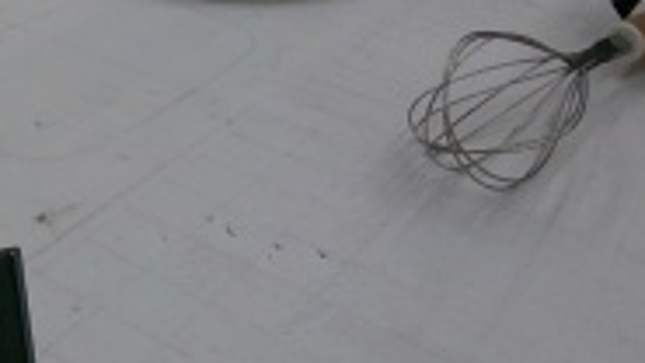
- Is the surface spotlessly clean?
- No, it has dark specks and marks.
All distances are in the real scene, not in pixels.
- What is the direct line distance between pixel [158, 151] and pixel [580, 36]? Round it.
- roughly 0.24 metres
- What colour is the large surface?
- Whitish grey
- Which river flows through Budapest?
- The Danube flows through Budapest.
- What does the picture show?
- A wire whisk is at the upper right over a pale, marked surface, with a dark object at the lower left edge.
